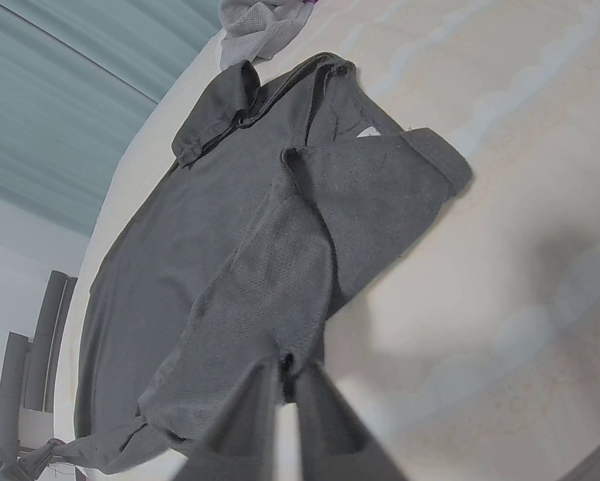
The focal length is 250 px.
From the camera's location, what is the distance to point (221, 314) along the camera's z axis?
0.142m

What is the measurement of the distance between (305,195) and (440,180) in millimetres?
69

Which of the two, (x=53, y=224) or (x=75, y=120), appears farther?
(x=53, y=224)

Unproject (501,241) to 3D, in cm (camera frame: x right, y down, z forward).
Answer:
(7.6, 0.1, 8.0)

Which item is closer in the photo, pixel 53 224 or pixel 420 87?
pixel 420 87

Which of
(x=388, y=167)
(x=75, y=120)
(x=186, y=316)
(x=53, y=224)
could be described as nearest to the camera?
(x=388, y=167)

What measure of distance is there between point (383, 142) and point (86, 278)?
2.832ft

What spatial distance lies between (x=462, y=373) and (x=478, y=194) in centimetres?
6.8

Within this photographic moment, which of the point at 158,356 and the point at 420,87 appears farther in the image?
the point at 158,356

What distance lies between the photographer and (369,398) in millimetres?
91

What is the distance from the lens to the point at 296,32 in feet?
0.869

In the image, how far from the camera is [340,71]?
167 mm

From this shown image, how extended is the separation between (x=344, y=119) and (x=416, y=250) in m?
0.099

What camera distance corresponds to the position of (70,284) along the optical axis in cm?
171.5

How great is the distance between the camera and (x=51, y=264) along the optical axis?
5.312 feet

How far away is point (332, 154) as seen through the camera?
13.5 cm

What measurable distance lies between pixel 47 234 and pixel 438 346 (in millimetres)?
2842

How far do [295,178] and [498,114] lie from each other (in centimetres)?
11.0

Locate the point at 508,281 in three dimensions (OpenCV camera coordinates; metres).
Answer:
(0.074, 0.015, 0.075)

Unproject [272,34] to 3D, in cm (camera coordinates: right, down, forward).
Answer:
(-3.0, -25.7, 25.6)

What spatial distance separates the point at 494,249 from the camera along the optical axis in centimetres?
8.1

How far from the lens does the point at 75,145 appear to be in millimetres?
1296

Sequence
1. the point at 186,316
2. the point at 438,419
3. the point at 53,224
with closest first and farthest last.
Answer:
the point at 438,419 → the point at 186,316 → the point at 53,224
